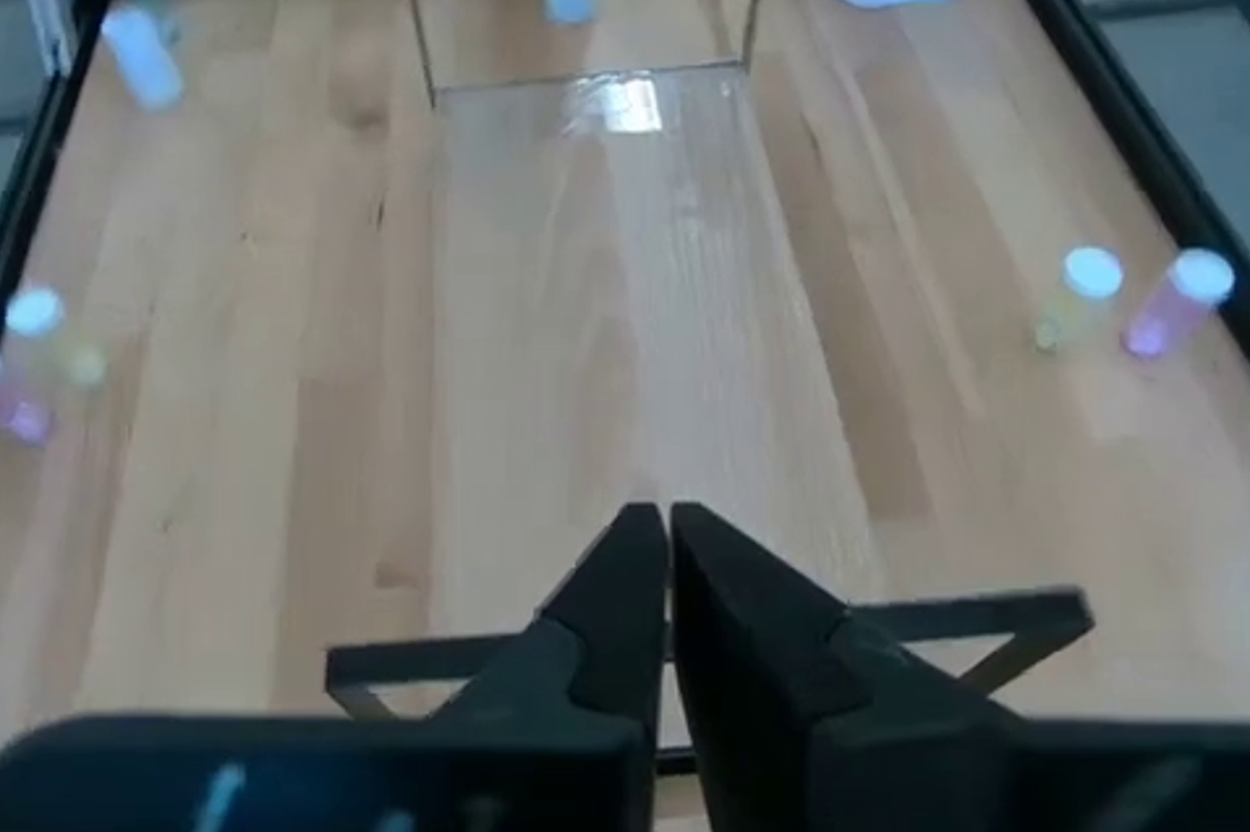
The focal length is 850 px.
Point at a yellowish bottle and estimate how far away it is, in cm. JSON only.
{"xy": [1078, 307], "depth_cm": 43.7}
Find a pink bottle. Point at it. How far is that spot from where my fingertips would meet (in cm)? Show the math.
Where the fingertips would meet: pixel (657, 547), depth ≈ 10.9 cm
Pink bottle: pixel (1199, 278), depth ≈ 41.9 cm
Ahead = object depth - fingertip depth = 41.9 - 10.9 = 31.0 cm
Right of the fingertips ≈ 30.2 cm
Down from the fingertips ≈ -8.1 cm
Straight-line distance = √(ahead² + right² + down²) = √(31.0² + 30.2² + (-8.1)²) = 44.0 cm
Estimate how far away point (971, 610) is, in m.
0.222
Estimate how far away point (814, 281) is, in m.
0.506
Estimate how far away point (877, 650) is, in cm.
6.9
